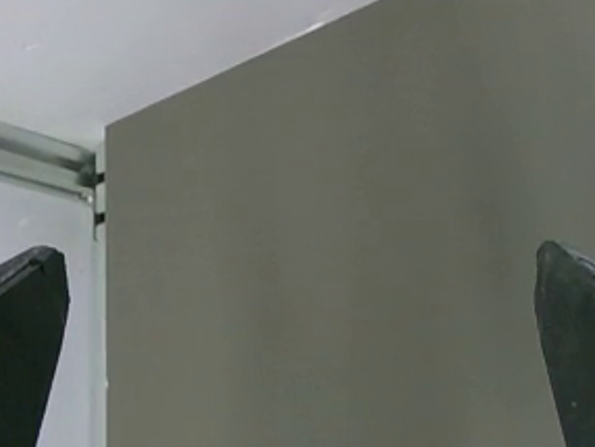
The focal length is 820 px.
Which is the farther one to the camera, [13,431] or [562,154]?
[562,154]

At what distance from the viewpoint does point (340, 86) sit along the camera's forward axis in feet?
1.441

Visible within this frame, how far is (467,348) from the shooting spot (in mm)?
368

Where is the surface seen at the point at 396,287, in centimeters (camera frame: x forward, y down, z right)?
(39.6, 3.0, 4.7)

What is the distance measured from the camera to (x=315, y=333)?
16.51 inches

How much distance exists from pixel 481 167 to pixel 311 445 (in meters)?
0.159

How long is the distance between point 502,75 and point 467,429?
0.531 ft

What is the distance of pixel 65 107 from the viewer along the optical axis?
52.6 centimetres

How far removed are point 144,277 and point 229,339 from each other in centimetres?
8.2

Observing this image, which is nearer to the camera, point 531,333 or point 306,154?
point 531,333

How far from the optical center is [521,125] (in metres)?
0.371

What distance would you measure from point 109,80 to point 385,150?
0.189m

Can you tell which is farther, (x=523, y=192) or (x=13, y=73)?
(x=13, y=73)

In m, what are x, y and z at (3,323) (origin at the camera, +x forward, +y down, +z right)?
(0.120, 0.014, -0.043)

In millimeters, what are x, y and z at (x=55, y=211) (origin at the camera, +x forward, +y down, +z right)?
(586, -10, -175)

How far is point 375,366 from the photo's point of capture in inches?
15.53

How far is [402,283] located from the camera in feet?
1.292

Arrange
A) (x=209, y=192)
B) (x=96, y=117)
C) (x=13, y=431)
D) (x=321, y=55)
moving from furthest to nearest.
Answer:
(x=96, y=117) > (x=209, y=192) > (x=321, y=55) > (x=13, y=431)

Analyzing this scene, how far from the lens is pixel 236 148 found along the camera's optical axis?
18.77 inches

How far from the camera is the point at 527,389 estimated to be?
0.349m

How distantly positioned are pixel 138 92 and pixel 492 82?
0.771 feet

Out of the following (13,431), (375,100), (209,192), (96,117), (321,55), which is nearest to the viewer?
(13,431)

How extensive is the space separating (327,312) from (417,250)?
58 mm
